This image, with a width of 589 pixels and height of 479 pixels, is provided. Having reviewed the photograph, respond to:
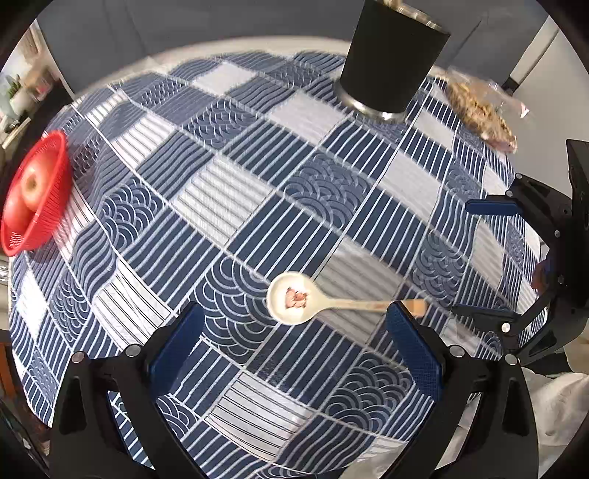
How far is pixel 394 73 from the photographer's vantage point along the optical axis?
19.0cm

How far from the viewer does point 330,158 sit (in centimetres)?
23.0

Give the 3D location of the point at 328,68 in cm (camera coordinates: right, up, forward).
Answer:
(5.6, 27.7, 29.0)

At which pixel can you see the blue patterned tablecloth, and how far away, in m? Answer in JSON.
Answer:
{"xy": [228, 192], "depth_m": 0.207}

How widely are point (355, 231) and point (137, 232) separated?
212 mm

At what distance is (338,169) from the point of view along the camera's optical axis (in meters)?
0.23

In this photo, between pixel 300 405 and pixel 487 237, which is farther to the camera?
pixel 487 237

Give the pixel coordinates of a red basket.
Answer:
(37,195)

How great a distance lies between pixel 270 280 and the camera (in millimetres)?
187

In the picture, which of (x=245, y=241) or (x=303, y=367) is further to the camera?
(x=245, y=241)

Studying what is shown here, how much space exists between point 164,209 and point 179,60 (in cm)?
31.5

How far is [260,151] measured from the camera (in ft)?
0.74

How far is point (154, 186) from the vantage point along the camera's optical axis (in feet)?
0.66

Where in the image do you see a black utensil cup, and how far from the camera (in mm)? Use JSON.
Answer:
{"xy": [390, 62], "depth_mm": 179}

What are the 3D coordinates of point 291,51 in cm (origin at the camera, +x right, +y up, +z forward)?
(-0.3, 33.1, 30.0)

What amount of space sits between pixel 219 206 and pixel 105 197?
0.486ft

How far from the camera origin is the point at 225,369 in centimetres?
16.1

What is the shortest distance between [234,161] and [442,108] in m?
0.38

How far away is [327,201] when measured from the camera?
0.703ft

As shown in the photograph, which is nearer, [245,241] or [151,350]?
[151,350]

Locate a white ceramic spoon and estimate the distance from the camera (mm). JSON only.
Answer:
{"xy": [294, 299], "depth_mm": 182}
